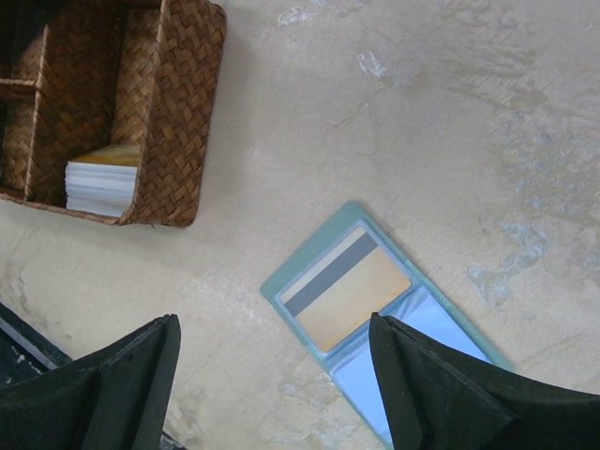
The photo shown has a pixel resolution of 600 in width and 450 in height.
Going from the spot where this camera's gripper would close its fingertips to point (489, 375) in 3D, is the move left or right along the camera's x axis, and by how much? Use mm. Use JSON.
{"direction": "right", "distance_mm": 49}

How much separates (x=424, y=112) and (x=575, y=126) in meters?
0.091

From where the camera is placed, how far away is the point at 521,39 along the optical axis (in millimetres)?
270

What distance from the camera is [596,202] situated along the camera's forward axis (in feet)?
0.844

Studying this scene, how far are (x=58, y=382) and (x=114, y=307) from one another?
332mm

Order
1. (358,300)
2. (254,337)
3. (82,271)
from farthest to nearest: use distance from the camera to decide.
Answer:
(82,271) > (254,337) > (358,300)

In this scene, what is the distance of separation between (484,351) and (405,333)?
194 millimetres

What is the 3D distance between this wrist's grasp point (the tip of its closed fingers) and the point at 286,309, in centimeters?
17.7

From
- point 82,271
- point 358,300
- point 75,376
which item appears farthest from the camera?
point 82,271

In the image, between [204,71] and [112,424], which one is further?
[204,71]

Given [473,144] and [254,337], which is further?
[254,337]

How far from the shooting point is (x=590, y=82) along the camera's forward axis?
25.8cm

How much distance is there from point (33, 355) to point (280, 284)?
11.73 inches

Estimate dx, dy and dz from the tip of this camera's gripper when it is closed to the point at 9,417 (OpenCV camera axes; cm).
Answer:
(-3.0, -1.2, -9.3)

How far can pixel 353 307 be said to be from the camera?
0.304 m

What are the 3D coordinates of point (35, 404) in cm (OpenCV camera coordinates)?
(-4.1, 2.8, 6.1)

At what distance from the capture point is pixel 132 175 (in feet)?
1.010

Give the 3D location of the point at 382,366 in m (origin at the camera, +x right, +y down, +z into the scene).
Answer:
(0.027, 0.046, 0.134)

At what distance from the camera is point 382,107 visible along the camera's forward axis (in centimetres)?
29.9

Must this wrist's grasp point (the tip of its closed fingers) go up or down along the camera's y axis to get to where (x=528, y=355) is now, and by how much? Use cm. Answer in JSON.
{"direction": "down", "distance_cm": 4.7}

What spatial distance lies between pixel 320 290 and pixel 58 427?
25.5cm

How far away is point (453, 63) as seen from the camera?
284 millimetres

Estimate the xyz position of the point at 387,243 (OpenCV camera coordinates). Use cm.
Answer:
(6.3, 1.3, 29.8)

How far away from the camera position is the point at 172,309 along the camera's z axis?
0.358 meters

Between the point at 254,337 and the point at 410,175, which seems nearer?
the point at 410,175

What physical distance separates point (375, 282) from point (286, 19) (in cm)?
21.7
